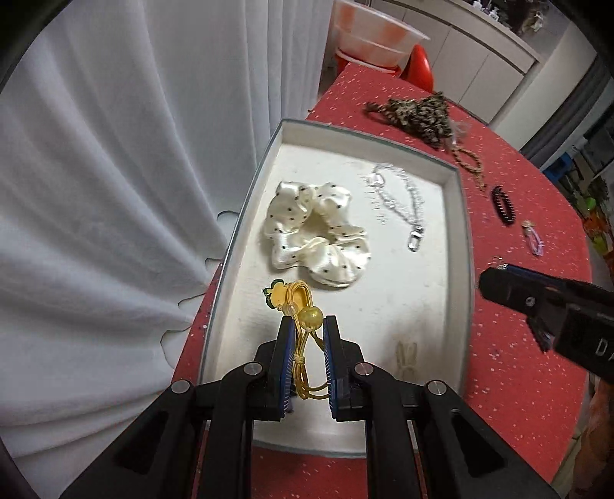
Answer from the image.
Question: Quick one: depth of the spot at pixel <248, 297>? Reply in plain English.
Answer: The camera sees the spot at pixel <248, 297> at a depth of 19.1 centimeters.

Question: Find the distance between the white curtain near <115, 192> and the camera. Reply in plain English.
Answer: The camera sees the white curtain near <115, 192> at a depth of 23.0 centimeters.

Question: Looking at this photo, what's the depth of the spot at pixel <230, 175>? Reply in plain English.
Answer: Seen from the camera, the spot at pixel <230, 175> lies at a depth of 58.1 centimeters.

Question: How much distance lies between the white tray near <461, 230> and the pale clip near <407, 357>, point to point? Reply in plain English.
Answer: The segment joining the white tray near <461, 230> and the pale clip near <407, 357> has a length of 13.7 centimeters.

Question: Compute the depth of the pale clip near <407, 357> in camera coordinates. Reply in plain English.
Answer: Looking through the camera, the pale clip near <407, 357> is about 18.6 centimeters away.

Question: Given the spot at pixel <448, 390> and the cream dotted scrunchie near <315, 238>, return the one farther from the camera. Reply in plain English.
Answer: Between the cream dotted scrunchie near <315, 238> and the spot at pixel <448, 390>, the one that lies farther from the camera is the cream dotted scrunchie near <315, 238>.

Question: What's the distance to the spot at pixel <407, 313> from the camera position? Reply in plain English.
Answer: In this image, the depth of the spot at pixel <407, 313> is roughly 19.8 centimeters.

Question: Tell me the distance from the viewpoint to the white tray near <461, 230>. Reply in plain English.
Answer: The camera sees the white tray near <461, 230> at a depth of 20.6 centimeters.

